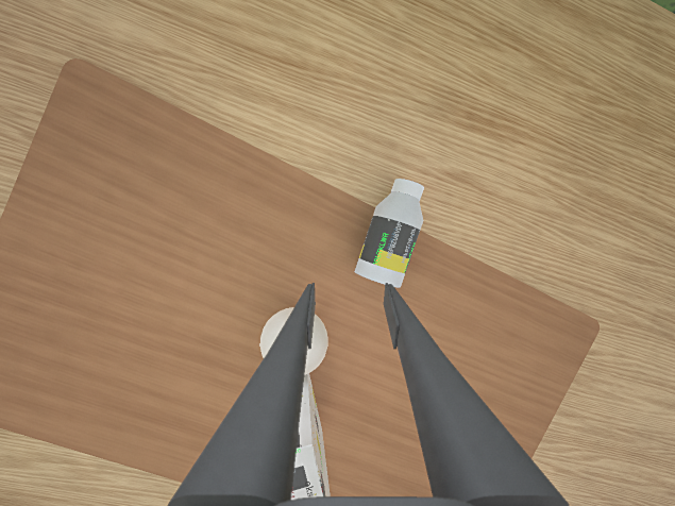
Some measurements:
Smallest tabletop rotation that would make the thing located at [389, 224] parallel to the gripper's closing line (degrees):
72°
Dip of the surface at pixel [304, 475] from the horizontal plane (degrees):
0°
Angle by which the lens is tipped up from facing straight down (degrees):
10°
